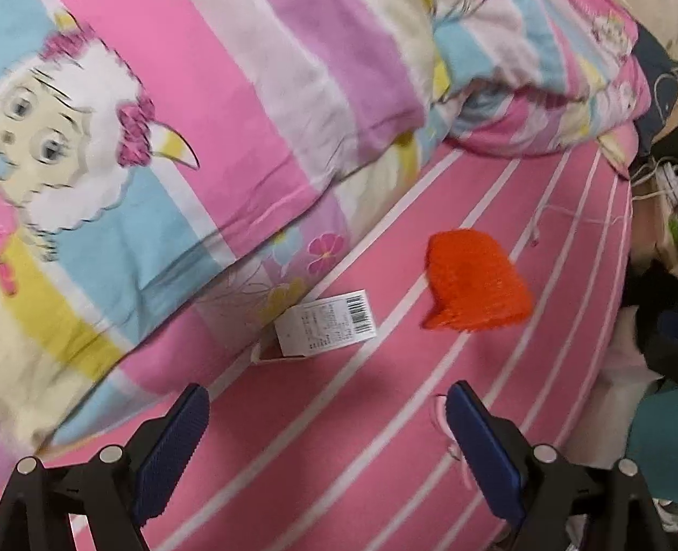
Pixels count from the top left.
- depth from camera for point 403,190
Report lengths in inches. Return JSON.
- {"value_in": 10.8}
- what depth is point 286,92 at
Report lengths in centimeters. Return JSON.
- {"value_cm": 14.8}
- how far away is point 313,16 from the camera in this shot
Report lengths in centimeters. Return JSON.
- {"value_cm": 14.4}
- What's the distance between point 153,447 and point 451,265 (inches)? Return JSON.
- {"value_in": 10.7}
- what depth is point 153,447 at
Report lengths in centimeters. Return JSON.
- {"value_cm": 7.2}
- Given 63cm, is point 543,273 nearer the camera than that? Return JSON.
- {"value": true}
